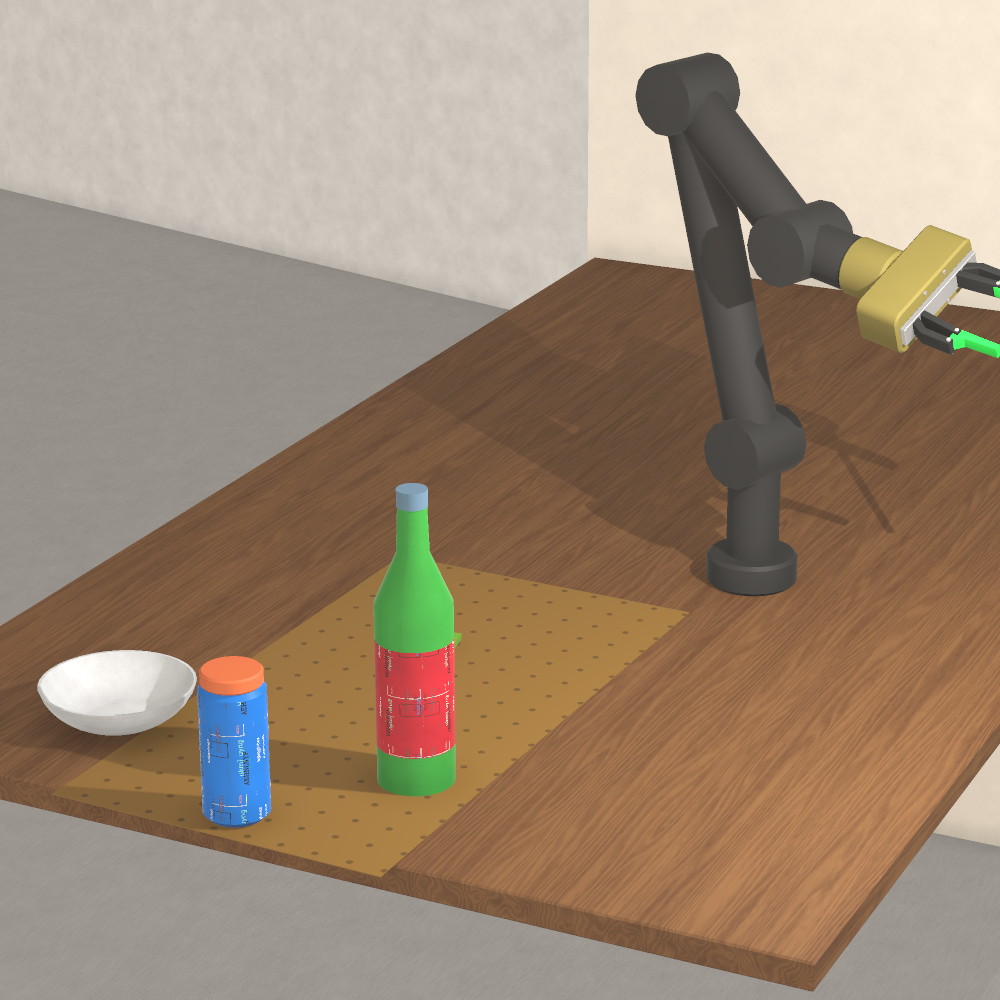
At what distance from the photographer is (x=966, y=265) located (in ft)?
9.924

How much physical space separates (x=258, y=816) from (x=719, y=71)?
98.5 cm

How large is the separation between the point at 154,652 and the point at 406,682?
1.222 feet

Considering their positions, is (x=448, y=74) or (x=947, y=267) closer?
(x=947, y=267)

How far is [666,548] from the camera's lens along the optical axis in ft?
11.169

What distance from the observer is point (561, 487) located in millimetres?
3591

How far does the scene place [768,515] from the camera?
325.9 centimetres

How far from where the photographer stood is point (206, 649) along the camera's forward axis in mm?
3141

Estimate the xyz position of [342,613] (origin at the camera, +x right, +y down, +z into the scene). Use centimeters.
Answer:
(-17.3, 12.5, 322.8)

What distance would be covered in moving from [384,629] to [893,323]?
0.626 m

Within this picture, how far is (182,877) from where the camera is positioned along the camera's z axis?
4461 millimetres

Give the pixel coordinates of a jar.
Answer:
[234,741]

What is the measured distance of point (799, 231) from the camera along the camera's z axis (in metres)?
3.060

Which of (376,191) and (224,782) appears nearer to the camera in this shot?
(224,782)

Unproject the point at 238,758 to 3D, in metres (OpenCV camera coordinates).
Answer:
(-0.242, 0.240, 2.724)

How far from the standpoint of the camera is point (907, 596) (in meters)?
3.268

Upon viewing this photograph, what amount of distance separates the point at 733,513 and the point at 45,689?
2.619 ft

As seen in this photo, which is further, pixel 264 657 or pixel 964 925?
pixel 964 925
